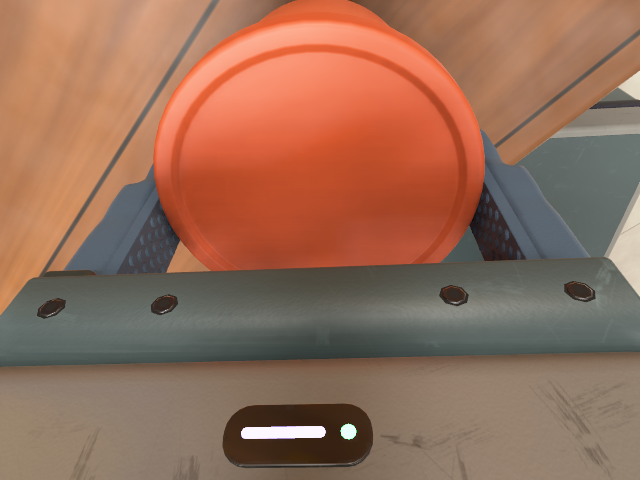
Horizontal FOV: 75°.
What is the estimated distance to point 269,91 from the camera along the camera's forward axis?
0.343ft

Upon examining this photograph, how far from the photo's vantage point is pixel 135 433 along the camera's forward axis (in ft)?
0.182

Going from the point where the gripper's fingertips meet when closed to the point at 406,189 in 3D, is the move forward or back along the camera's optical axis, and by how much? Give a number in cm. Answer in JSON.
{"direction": "back", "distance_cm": 3.9}

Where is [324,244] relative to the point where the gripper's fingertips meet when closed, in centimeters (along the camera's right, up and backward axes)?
(0.1, -3.3, 2.5)

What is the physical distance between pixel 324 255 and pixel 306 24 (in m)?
0.070

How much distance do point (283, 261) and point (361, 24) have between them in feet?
0.247

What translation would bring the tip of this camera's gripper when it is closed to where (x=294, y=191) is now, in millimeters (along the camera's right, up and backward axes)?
(-8, -17, 38)

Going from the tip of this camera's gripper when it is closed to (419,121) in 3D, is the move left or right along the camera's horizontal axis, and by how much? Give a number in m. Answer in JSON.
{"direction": "right", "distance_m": 0.025}

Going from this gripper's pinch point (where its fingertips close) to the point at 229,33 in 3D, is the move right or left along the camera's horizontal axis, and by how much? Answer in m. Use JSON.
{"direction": "left", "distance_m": 0.039}

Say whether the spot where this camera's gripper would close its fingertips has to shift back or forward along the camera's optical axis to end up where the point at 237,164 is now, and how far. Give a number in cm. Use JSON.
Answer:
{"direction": "back", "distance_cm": 4.3}

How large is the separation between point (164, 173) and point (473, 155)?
0.085m

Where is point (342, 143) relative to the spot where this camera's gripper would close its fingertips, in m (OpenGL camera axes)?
(0.005, -0.005, 0.048)

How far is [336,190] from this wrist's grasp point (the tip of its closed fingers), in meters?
0.042

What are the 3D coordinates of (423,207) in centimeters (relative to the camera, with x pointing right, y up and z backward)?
(3.1, 1.0, -12.6)

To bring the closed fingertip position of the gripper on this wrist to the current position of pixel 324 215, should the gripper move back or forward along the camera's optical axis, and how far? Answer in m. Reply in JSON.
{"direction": "back", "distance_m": 0.033}

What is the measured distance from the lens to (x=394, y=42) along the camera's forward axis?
9.5 centimetres

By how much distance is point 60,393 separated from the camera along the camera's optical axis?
6.1 cm

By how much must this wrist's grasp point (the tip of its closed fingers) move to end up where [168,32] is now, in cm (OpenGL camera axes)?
(-6.5, 5.7, -1.8)

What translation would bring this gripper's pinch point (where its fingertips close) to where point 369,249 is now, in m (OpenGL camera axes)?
(0.015, -0.034, 0.024)

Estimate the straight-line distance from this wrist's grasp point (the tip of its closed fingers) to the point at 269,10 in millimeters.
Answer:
68
